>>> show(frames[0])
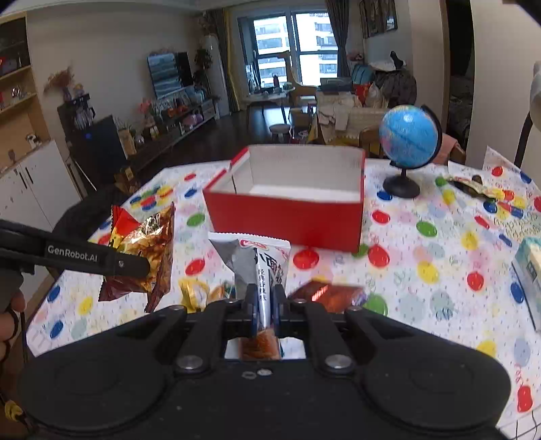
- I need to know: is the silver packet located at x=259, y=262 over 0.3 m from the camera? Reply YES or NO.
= NO.
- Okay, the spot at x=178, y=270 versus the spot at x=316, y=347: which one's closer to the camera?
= spot at x=316, y=347
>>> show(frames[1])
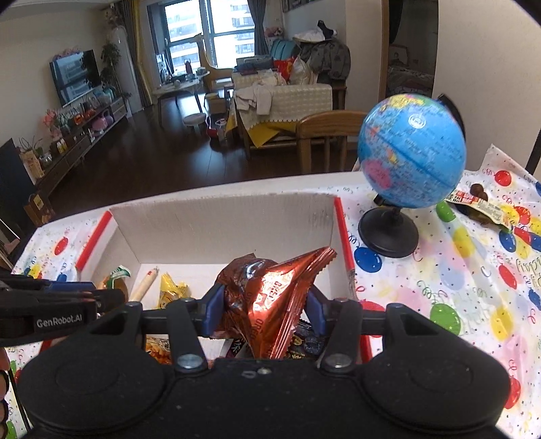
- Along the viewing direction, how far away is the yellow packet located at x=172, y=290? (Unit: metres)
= 0.27
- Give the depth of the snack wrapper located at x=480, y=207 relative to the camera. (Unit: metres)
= 0.33
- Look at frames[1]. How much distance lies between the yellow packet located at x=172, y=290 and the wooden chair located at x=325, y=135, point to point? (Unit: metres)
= 0.62
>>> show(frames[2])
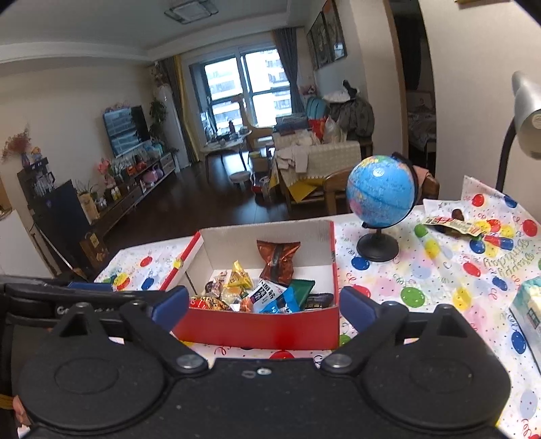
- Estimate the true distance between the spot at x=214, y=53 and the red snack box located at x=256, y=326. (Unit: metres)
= 5.22
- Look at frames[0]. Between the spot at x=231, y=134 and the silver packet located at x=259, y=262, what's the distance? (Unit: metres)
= 3.76
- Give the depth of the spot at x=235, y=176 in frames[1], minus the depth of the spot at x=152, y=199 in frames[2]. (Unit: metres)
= -1.67
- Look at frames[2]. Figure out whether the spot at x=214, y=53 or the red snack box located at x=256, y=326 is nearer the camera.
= red snack box located at x=256, y=326
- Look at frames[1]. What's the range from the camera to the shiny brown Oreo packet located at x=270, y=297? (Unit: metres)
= 0.12
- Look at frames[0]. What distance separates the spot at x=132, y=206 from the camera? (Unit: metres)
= 0.68
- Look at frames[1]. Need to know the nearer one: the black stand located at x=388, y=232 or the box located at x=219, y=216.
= box
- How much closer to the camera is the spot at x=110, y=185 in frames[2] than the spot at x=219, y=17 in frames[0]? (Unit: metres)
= 0.61
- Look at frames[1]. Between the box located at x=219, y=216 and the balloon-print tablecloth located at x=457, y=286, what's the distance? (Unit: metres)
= 0.33
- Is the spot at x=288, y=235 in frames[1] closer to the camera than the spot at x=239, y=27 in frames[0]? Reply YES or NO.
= YES.
